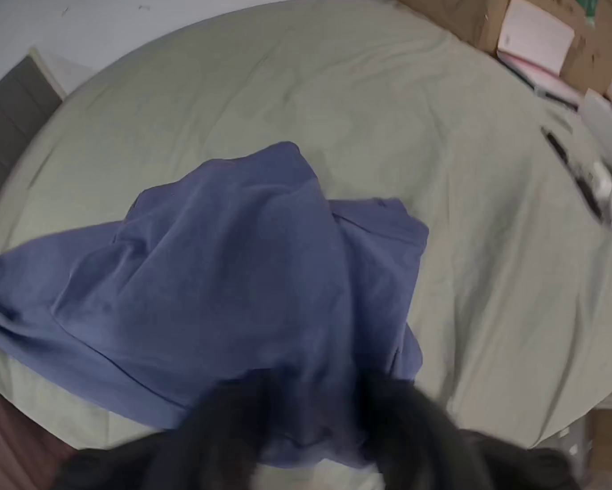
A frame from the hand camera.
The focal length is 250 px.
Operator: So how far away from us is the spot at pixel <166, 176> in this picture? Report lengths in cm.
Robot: Roughly 22.0 cm from the viewpoint.
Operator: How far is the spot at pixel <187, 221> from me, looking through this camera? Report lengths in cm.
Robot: The camera is 20.1 cm from the spot at pixel <187, 221>.
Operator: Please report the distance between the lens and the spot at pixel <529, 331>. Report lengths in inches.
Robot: It's roughly 4.9 in from the lens.
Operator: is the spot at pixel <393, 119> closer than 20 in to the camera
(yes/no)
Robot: yes
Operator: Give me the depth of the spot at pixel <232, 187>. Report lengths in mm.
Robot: The spot at pixel <232, 187> sits about 217 mm away.
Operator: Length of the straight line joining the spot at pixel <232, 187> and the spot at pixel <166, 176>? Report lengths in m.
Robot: Close to 0.072 m.
